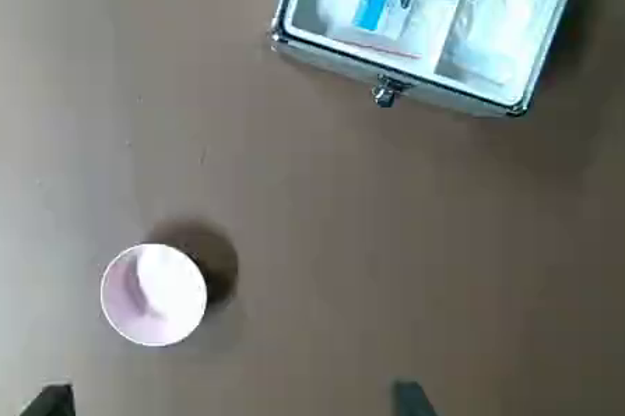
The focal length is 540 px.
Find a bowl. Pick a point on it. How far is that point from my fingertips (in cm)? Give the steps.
Where the fingertips would meet: at (237, 388), depth ~ 15.6 cm
Bowl: at (154, 295), depth ~ 65.3 cm
Forward = object depth - fingertip depth = 65.3 - 15.6 = 49.7 cm
Right of the fingertips ~ -12.8 cm
Down from the fingertips ~ 6.1 cm
Total distance = sqrt(forward**2 + right**2 + down**2) = sqrt(49.7**2 + (-12.8)**2 + 6.1**2) = 51.7 cm
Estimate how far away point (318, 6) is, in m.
0.53
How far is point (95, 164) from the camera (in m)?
0.63
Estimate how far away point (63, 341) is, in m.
0.67
